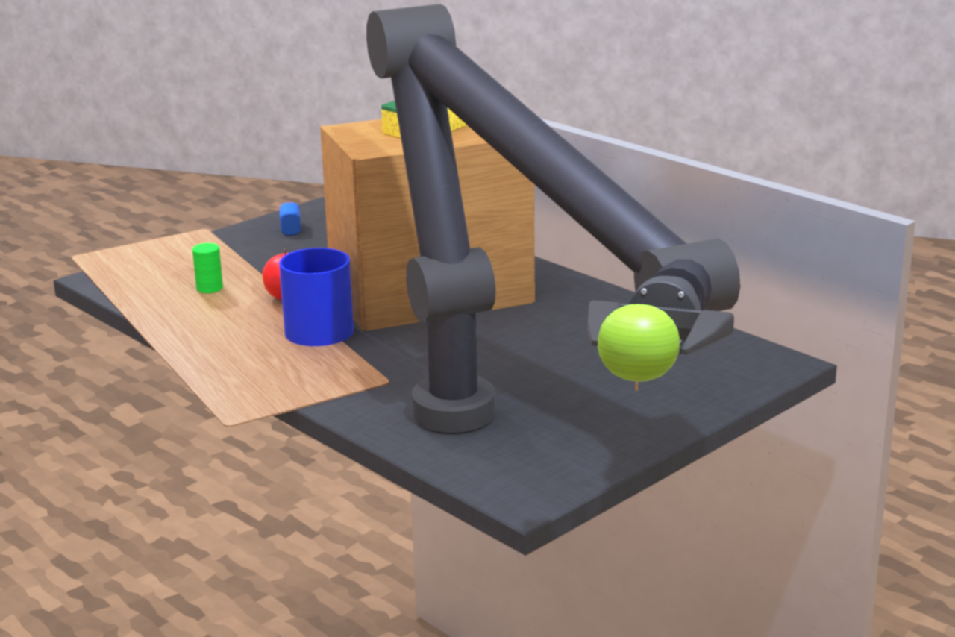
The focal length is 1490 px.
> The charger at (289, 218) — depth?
approximately 228 centimetres
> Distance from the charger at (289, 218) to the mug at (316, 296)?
approximately 41 centimetres
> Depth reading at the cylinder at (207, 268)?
approximately 207 centimetres
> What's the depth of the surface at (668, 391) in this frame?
approximately 179 centimetres
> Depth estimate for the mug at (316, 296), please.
approximately 189 centimetres
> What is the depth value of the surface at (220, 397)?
approximately 179 centimetres
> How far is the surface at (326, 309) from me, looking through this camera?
approximately 190 centimetres
